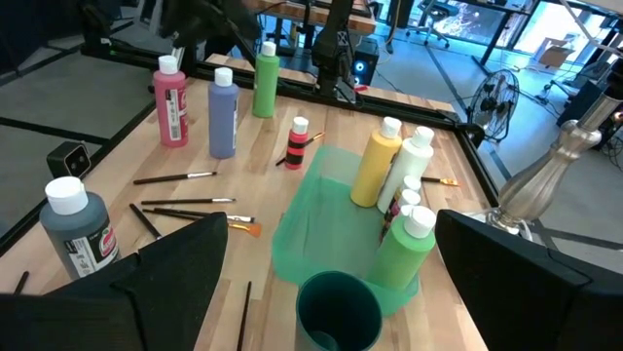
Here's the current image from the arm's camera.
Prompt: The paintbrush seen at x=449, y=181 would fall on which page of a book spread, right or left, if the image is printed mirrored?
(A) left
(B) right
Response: A

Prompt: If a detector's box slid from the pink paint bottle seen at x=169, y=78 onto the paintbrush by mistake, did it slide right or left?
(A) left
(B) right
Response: B

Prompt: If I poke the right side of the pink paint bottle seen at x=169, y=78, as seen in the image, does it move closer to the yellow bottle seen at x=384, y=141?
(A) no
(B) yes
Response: A

